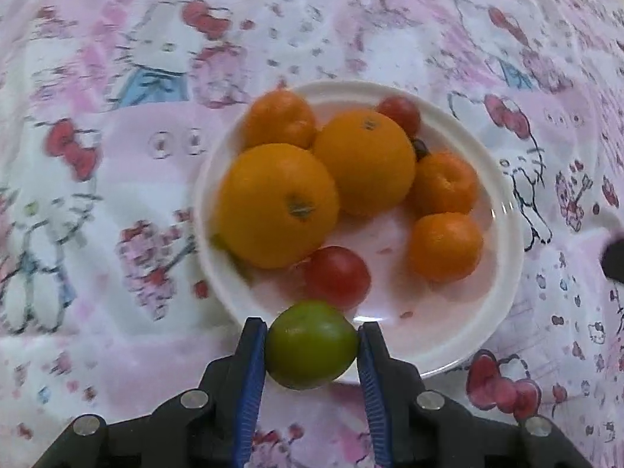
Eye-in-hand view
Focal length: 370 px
Which is closest to the camera between the green round fruit and the patterned cloth?
The green round fruit.
Can you estimate how wide the green round fruit actually is in centimetres?
Approx. 3.2 cm.
what is distance of the white plate to the camera
I need it in centimetres.
Approx. 20.9 cm.
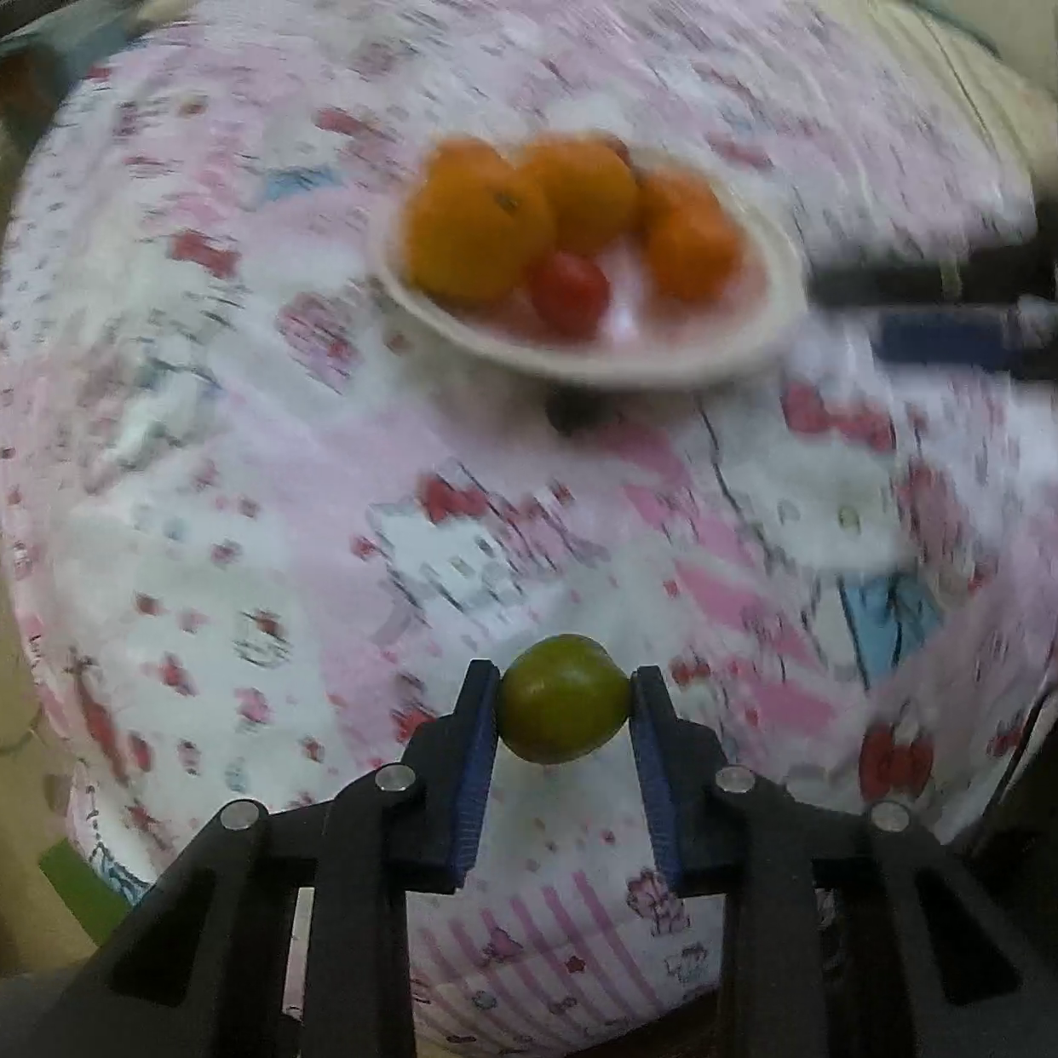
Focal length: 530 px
Can you estimate how wide the green fruit actually is in centimetres?
Approx. 3.2 cm.
what is distance of the green fruit to the camera
I need it in centimetres.
Approx. 11.0 cm.
